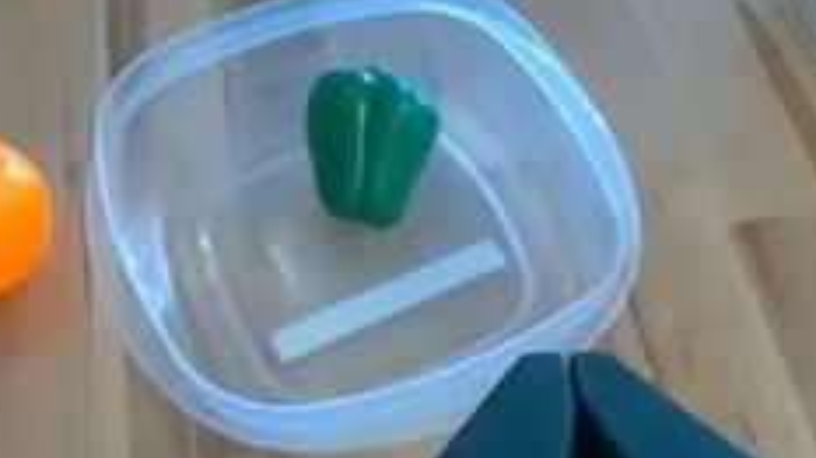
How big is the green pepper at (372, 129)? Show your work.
Actual size: about 5.7 cm
Edge pixels: (372, 68), (372, 225)
Apparent size = 225 - 68 = 157 px
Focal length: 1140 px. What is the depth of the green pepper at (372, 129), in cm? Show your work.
Depth = focal length * actual size / apparent size = 1140 * 5.7 / 157 = 41.4 cm
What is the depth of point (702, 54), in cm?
48.3
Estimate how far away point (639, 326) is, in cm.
40.4
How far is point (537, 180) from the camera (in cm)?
44.0
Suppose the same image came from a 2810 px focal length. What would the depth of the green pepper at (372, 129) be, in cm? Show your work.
Depth = focal length * actual size / apparent size = 2810 * 5.7 / 157 = 102.0 cm
